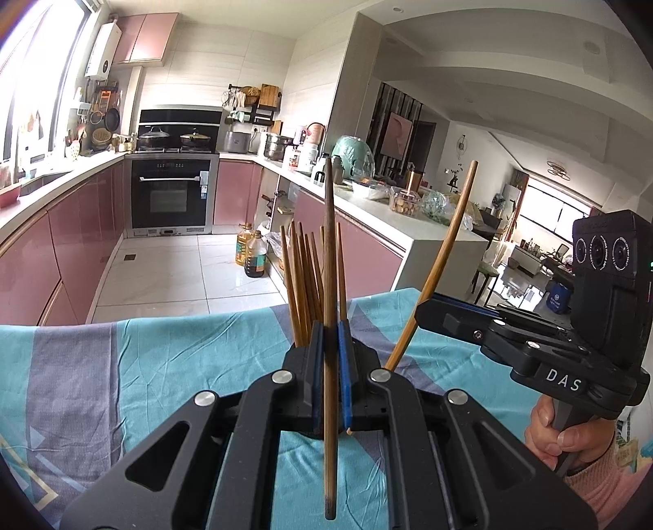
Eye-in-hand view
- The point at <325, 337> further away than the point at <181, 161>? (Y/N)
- N
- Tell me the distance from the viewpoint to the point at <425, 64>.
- 1.90 m
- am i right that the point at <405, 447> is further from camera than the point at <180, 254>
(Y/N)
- N
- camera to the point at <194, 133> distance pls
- 1.91 m
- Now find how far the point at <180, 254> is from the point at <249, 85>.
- 1.94 m
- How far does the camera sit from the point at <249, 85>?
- 2.14 m
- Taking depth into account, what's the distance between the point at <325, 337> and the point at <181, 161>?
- 2.30 m
